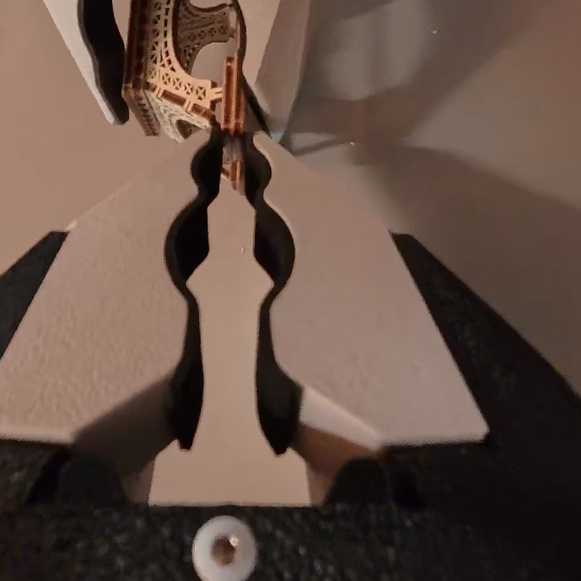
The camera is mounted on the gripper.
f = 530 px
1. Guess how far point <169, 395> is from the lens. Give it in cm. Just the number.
7.2
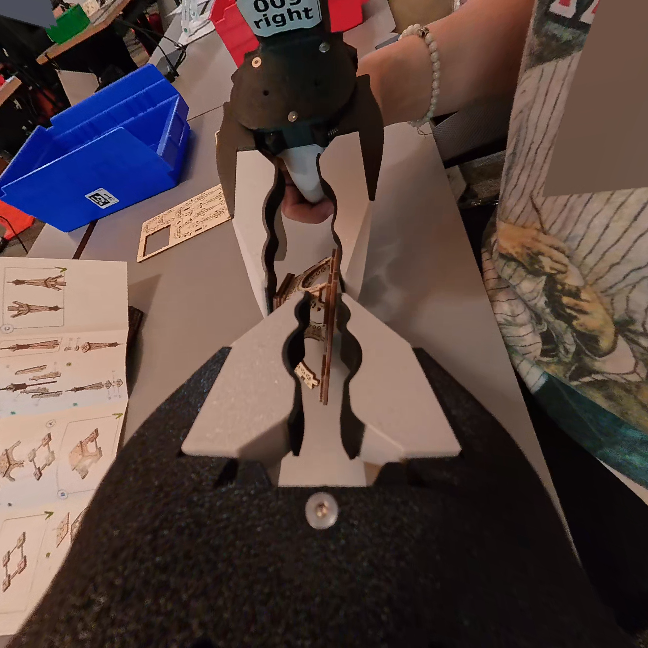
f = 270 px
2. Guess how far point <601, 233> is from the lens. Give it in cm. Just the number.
12.9
